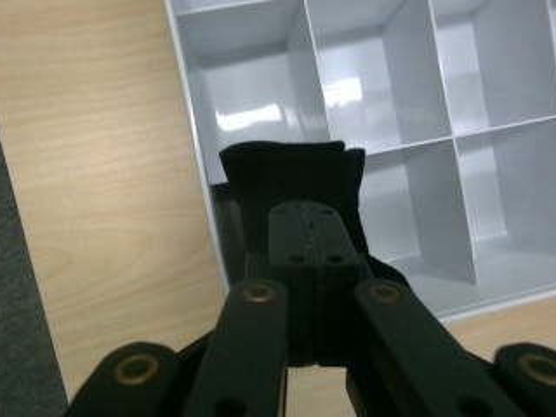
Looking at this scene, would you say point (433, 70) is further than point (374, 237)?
No

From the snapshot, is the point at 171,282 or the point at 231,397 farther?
the point at 171,282

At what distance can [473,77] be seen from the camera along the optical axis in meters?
0.246

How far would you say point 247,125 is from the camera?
22.5 cm

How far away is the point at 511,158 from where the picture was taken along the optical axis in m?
0.234

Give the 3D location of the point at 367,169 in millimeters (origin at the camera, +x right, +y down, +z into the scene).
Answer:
(55, -24, 236)

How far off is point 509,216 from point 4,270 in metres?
0.952

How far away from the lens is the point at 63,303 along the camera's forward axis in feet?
0.710

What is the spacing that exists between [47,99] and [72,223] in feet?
0.236

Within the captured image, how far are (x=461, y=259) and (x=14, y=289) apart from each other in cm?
93.2

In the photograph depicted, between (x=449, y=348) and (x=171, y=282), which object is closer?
(x=449, y=348)

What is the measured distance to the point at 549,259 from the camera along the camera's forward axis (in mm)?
209

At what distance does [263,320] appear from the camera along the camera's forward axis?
62 millimetres

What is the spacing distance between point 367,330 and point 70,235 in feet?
0.668

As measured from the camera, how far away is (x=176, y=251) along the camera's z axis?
225mm

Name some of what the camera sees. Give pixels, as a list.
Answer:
- black cloth [284, 171]

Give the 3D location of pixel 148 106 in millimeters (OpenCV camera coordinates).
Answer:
(-76, -60, 219)

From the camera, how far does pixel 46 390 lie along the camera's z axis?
2.763ft
